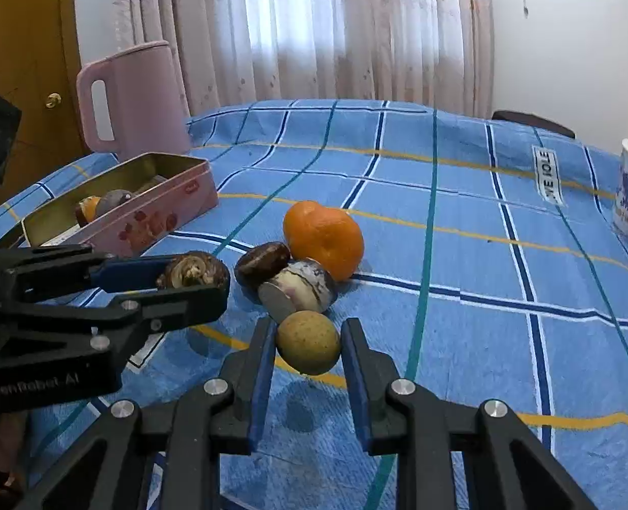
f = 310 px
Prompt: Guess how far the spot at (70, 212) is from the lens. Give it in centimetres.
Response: The camera is 29.3 centimetres from the spot at (70, 212).

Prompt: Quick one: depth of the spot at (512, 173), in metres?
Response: It's roughly 0.323 metres from the lens.

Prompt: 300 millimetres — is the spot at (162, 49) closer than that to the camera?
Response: No

